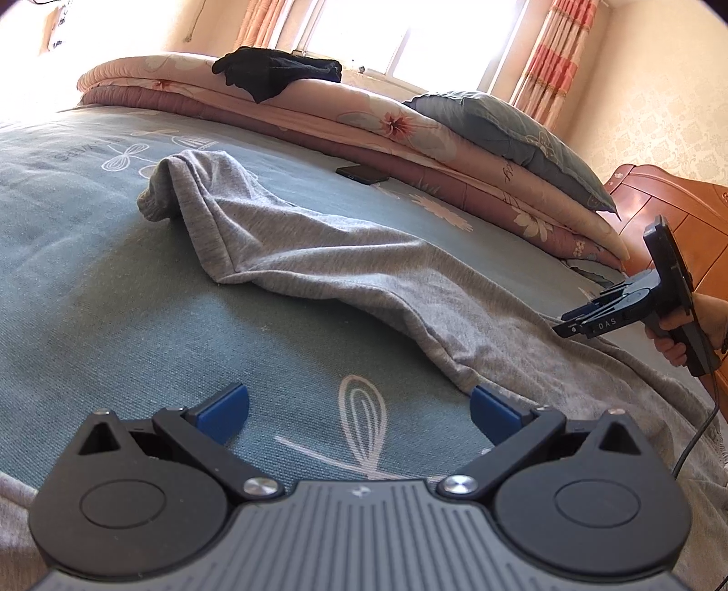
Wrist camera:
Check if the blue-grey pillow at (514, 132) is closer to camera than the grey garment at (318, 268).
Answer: no
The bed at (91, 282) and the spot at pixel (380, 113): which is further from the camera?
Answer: the spot at pixel (380, 113)
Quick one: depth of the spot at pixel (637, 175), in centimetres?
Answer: approx. 117.4 centimetres
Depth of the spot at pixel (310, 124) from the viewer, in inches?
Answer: approx. 30.3 inches
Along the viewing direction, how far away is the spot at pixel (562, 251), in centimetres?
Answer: approx. 91.2 centimetres
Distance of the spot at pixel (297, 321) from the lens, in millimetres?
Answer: approx. 214 millimetres
